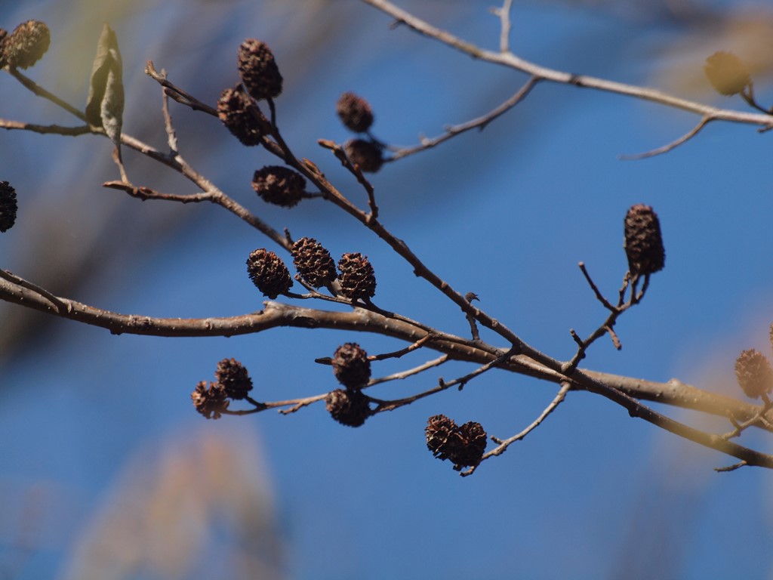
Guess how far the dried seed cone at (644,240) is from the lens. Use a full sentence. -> The dried seed cone at (644,240) lies at roughly 32.2 centimetres from the camera.
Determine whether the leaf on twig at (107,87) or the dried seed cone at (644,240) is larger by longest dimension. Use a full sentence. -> Going by longest dimension, the larger of the leaf on twig at (107,87) and the dried seed cone at (644,240) is the leaf on twig.
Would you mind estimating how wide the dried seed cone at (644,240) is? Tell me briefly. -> The dried seed cone at (644,240) is roughly 1.0 centimetres across.
